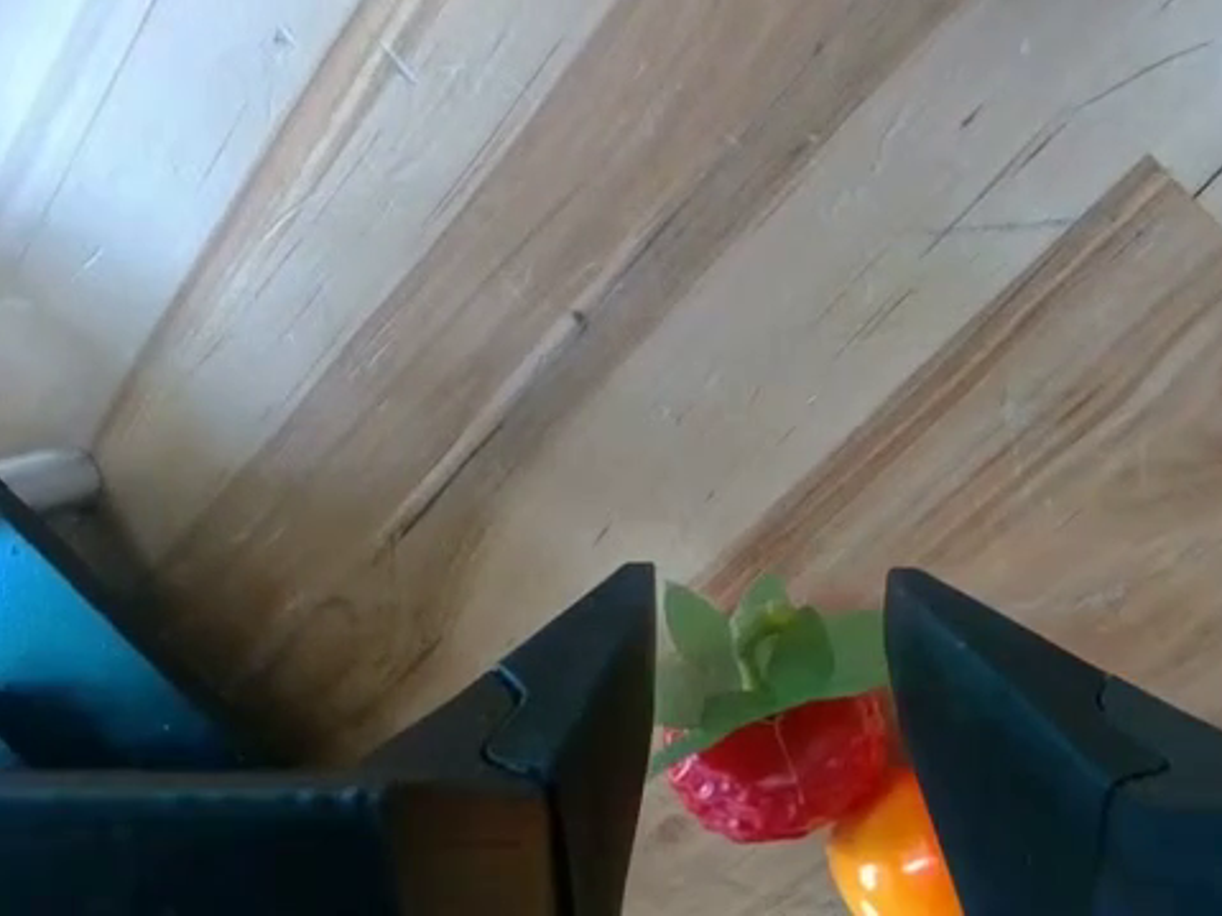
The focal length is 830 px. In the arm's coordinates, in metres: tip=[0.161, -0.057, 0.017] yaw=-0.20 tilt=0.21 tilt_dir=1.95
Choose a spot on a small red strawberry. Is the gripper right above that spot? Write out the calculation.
Small red strawberry: at (758, 738)
Spot straight below the gripper: (770, 563)
Gap right in the image: about -0.001 m
Gap up in the image: about -0.017 m
Image right, in the arm's axes = (cos(yaw), sin(yaw)) = (cos(-0.20), sin(-0.20)) = (0.980, -0.199)
Image up, in the arm's axes = (-sin(yaw), cos(yaw)) = (0.199, 0.980)
Move = gap right * image right + gap up * image up = -0.001 * (0.980, -0.199) + (-0.017) * (0.199, 0.980) = (-0.004, -0.016) m
Goal = tip + move = (0.161, -0.057) + (-0.004, -0.016) = (0.157, -0.073) m
Distance to move = sqrt((-0.004)^2 + (-0.016)^2) = 0.016 m
Lined up (within 0.02 m)? 0.016 < 0.02, so yes
